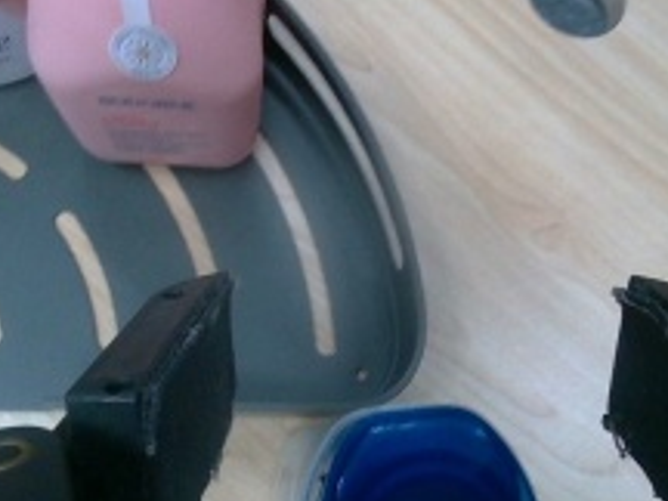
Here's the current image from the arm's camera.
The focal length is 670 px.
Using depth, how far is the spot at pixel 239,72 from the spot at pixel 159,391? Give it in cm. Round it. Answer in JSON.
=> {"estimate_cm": 15}
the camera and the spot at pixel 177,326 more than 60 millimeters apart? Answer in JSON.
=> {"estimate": true}
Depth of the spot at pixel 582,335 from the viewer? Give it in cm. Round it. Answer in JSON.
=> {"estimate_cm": 27}
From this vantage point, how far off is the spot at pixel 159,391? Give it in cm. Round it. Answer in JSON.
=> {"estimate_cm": 7}
